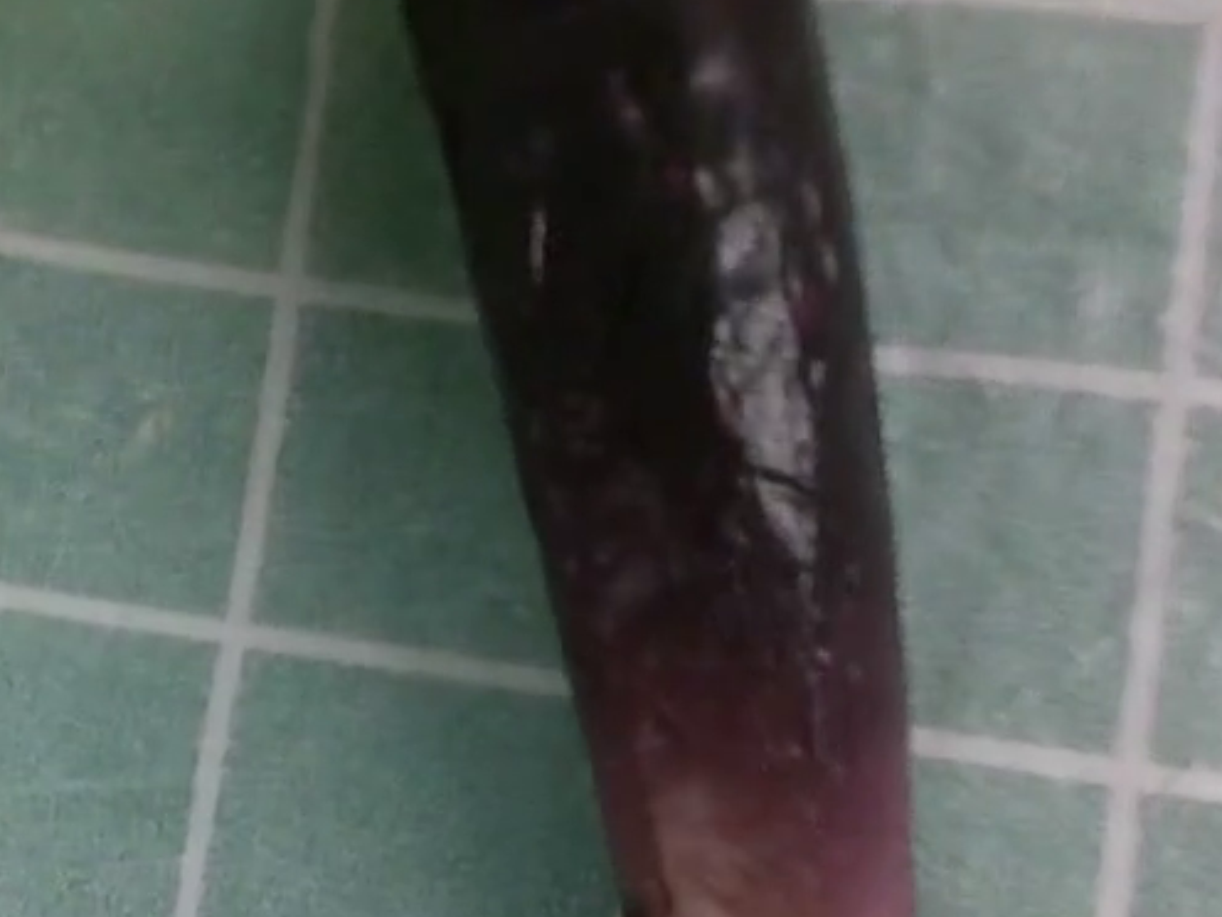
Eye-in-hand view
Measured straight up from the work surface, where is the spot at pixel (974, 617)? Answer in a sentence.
Its height is 0.0 centimeters.

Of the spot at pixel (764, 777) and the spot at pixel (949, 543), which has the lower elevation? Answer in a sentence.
It's the spot at pixel (949, 543).

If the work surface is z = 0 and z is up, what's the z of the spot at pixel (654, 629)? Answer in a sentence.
It's 3.3 centimeters up.

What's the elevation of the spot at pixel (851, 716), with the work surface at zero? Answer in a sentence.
Its height is 2.9 centimeters.

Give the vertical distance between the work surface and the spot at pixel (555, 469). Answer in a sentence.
It's 3.2 centimeters up.

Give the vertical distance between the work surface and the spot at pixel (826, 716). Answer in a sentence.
It's 3.0 centimeters up.

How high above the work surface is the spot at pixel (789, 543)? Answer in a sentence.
It's 3.4 centimeters up.

